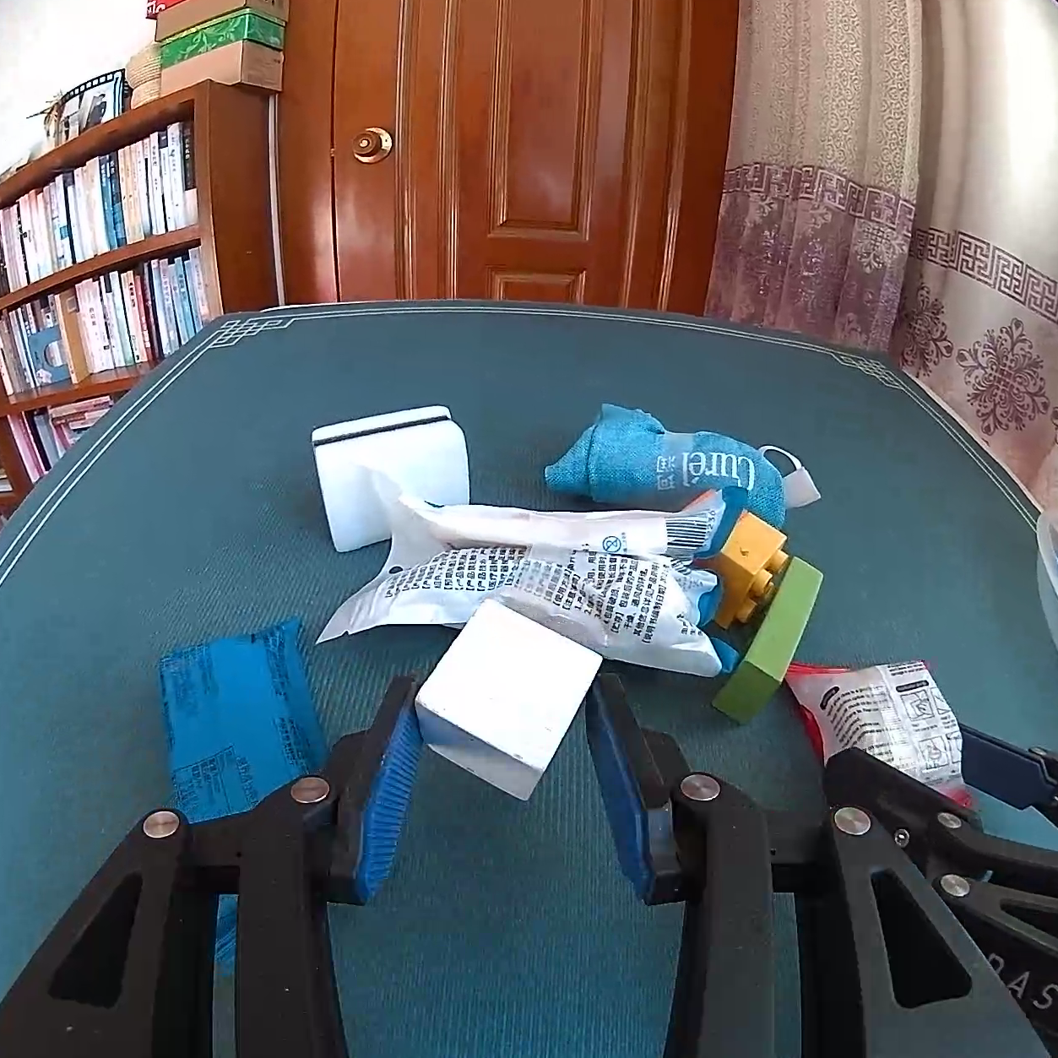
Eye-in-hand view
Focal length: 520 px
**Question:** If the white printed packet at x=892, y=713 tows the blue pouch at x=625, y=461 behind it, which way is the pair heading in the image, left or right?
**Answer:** right

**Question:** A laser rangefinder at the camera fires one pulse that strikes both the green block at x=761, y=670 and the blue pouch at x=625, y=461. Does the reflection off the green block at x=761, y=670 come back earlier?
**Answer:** yes

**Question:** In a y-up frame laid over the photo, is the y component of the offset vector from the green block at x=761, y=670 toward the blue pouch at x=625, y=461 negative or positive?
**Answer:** positive

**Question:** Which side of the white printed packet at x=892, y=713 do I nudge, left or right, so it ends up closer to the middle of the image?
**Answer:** right

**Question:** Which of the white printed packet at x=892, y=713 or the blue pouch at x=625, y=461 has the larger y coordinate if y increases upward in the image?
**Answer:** the blue pouch

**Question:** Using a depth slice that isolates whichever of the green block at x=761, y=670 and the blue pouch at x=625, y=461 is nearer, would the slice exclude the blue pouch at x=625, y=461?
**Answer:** yes

